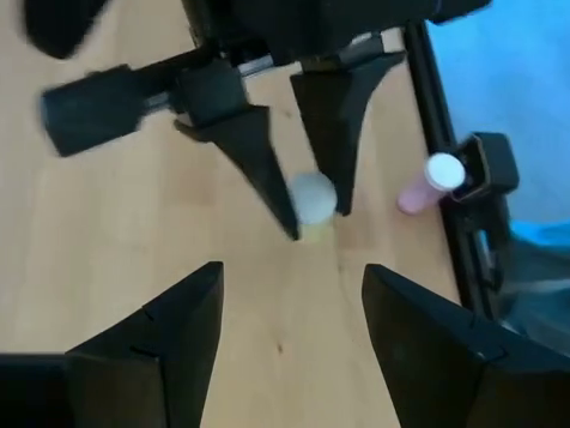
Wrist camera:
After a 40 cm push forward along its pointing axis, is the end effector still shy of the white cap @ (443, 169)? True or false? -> False
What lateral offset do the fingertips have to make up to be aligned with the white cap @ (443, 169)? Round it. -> Right by 0.12 m
